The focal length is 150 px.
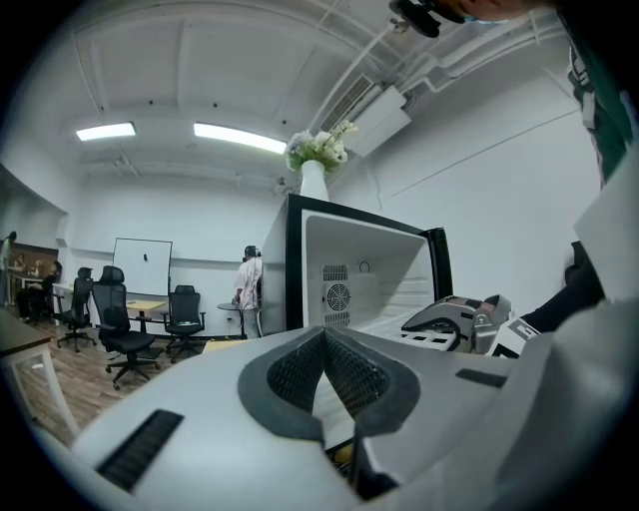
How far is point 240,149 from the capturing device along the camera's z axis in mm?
2133

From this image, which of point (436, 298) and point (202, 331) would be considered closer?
point (436, 298)

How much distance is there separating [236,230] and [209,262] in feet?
2.573

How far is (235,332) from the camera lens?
2345mm

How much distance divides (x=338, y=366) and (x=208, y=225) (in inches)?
124.07

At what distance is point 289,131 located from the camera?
6.688 feet

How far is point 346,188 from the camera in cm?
266.9

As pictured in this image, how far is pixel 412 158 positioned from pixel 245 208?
296.6 centimetres

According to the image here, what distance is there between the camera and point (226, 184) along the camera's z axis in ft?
8.589

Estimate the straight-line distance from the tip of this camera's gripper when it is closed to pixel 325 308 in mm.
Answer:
327

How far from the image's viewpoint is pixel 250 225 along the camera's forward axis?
2782 millimetres

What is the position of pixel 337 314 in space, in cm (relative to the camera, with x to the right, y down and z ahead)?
(5.2, 18.5, 43.2)

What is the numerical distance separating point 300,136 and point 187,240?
289.2 centimetres

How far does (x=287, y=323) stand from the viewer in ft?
0.563

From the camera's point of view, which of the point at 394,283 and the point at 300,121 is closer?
the point at 394,283

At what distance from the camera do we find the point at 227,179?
2562 mm

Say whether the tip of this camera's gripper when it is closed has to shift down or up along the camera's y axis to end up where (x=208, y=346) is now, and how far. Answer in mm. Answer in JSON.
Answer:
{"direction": "down", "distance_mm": 419}

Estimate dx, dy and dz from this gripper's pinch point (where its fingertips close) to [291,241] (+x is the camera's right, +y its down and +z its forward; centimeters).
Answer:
(-4.7, -7.0, 8.4)

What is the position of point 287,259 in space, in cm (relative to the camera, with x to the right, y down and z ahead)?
(-4.2, 0.8, 18.7)

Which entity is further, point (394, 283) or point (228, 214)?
point (228, 214)

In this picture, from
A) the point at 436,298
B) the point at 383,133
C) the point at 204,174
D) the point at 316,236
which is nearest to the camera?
the point at 316,236

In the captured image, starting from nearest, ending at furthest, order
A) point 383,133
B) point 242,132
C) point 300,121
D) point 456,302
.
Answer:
point 456,302, point 242,132, point 383,133, point 300,121

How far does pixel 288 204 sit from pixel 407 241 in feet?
1.046

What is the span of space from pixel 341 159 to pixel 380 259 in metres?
0.389

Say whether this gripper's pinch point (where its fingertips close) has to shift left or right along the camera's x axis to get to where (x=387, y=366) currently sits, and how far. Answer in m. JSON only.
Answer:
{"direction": "right", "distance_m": 0.021}

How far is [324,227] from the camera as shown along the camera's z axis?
260 millimetres

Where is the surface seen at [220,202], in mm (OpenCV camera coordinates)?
(-1948, -996, 2531)
